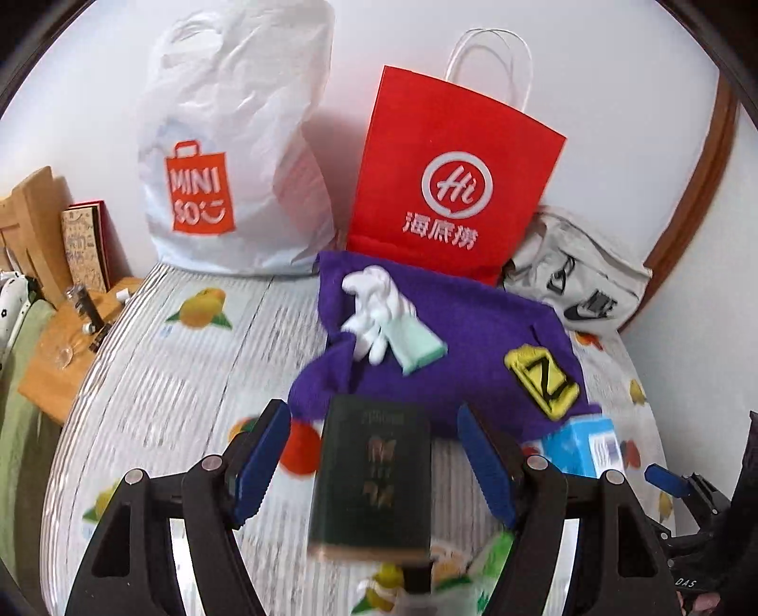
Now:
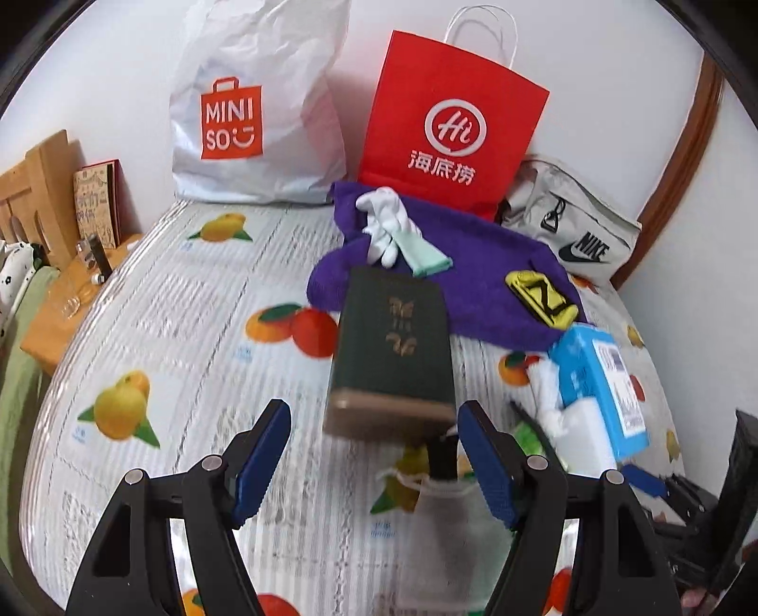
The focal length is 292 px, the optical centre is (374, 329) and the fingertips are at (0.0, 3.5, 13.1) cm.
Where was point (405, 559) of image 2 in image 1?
out of view
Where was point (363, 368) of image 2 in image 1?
[338, 524]
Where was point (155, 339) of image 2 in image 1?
[142, 445]
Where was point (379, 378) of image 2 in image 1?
[355, 532]
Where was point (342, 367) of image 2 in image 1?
[320, 518]
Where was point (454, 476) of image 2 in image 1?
[428, 590]
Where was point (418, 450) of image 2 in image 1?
[395, 568]
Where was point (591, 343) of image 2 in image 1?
[587, 441]
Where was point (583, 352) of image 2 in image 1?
[578, 452]
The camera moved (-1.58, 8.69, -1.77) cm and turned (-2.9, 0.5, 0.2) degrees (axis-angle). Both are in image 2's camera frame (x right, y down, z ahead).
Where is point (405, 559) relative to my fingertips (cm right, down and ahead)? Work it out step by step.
Same point in image 1: out of view, so can't triangulate
Depth ≈ 15.3 cm
Right of the camera ≈ 2.1 cm
Down from the camera ≈ 15.8 cm
From the fingertips = (right, down, depth) − fingertips = (2.1, 15.8, 15.3) − (0.0, 3.5, 13.1) = (2.1, 12.3, 2.2) cm
Is that point where the fingertips would close? no
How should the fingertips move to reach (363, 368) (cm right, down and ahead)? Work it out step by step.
Same point in image 1: (338, 524)
Lens distortion: too large to triangulate
Depth ≈ 17.1 cm
Right of the camera = (x − centre x) × depth ÷ focal length = (363 − 374) × 17.1 ÷ 292 = -0.6 cm
Down from the camera = (y − centre y) × depth ÷ focal length = (368 − 329) × 17.1 ÷ 292 = 2.3 cm
From the fingertips = (right, down, depth) − fingertips = (-0.6, 2.3, 17.1) − (0.0, 3.5, 13.1) = (-0.6, -1.2, 4.0) cm
Is that point where the fingertips would close? no
